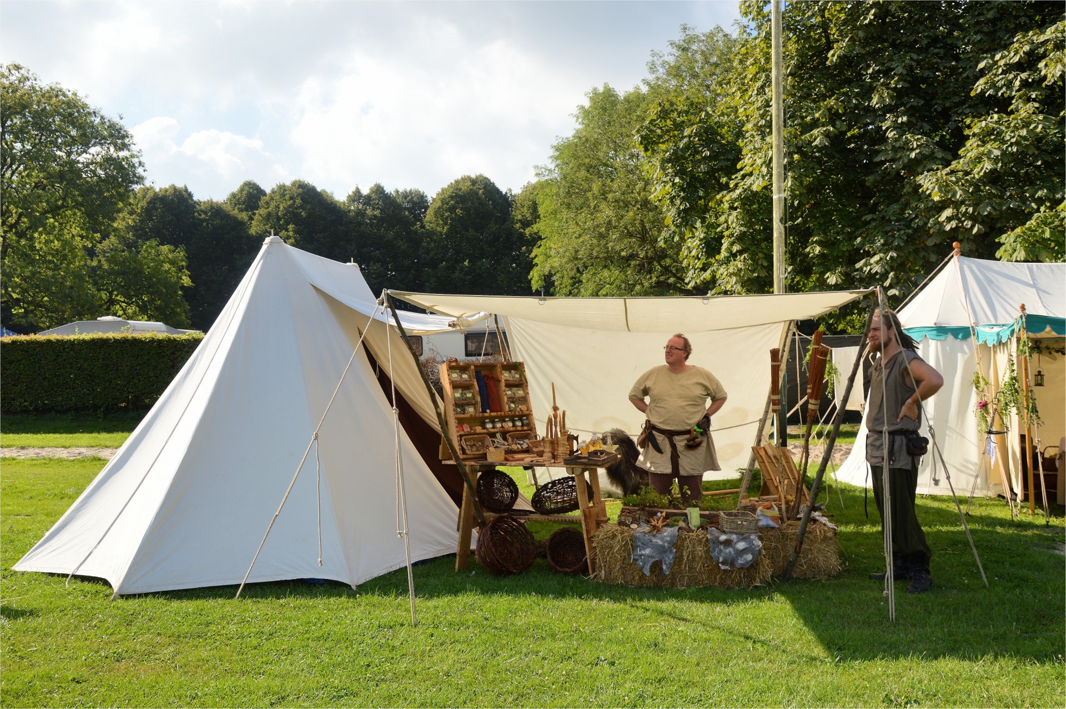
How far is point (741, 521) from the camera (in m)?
4.41
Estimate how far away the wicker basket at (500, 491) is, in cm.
515.6
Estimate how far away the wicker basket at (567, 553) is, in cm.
473.4
